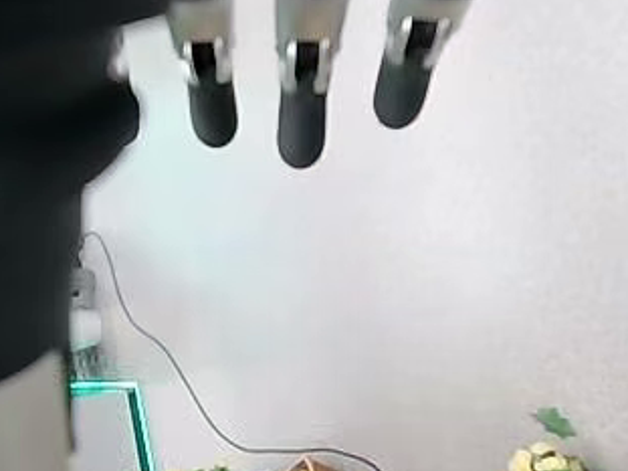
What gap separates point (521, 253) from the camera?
99.1 centimetres

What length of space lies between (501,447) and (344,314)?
0.442 m

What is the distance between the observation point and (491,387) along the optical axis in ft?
3.355

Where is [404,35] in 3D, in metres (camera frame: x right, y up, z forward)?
(0.020, 0.046, 0.159)

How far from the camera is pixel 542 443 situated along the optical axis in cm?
94.2

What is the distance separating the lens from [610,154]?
0.887 meters

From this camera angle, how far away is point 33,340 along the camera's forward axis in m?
0.071

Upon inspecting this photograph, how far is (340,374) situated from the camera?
1348 millimetres

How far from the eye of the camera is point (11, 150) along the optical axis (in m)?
0.059

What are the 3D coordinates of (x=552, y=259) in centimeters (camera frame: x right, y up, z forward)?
(32.3, -3.7, 94.5)

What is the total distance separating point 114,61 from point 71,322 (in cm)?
3.3

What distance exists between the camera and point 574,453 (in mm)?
899

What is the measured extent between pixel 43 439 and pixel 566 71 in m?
0.976

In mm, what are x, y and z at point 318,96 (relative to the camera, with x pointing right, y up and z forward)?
(0, 38, 184)

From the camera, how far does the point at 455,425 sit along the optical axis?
1083mm
